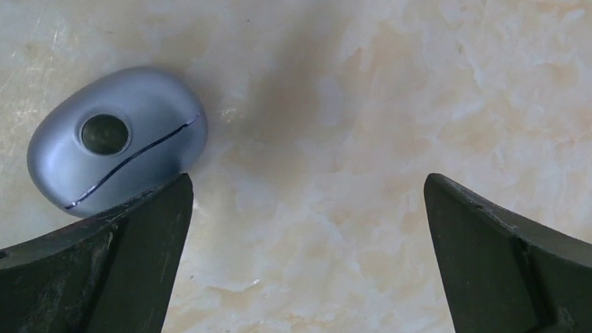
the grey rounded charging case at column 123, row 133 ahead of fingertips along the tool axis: 6 mm.
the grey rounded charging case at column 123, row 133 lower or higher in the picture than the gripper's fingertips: Higher.
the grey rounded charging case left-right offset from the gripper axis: Left by 65 mm.
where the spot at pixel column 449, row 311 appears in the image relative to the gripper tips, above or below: Below.
